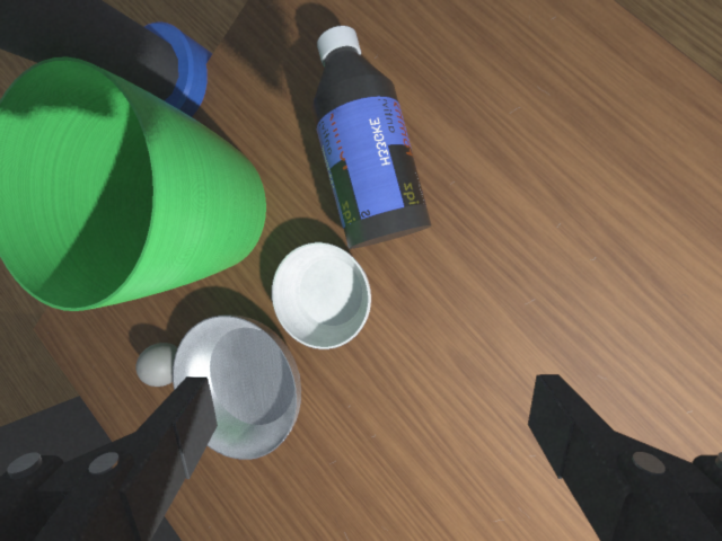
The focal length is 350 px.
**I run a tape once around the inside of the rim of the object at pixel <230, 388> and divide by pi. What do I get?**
129 mm

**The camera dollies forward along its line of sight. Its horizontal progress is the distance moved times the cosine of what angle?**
71 degrees

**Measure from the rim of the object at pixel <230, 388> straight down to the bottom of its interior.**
29 mm

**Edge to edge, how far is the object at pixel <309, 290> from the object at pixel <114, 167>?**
39 mm

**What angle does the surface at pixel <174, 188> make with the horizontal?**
89 degrees

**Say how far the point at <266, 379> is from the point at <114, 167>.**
236 mm

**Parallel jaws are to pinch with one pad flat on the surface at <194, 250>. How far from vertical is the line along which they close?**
85 degrees

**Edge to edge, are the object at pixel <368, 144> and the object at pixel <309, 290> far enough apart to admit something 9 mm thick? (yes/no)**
no

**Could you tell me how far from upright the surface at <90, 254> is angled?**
6 degrees

